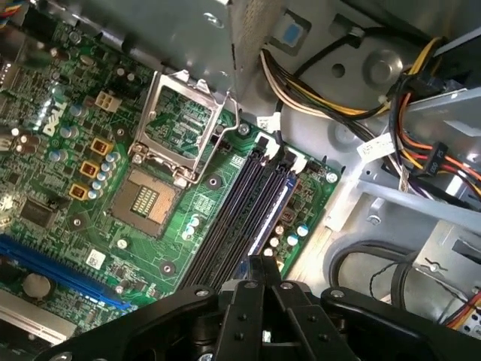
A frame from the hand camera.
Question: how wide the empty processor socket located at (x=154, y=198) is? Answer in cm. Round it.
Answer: About 4 cm.

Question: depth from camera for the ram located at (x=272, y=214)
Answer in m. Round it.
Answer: About 0.20 m.

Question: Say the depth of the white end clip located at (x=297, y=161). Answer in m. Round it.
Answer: About 0.20 m.

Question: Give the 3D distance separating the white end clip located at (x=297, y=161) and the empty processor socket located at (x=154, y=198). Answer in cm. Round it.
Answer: About 11 cm.

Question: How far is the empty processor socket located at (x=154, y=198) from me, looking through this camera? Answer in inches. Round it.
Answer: About 9 in.

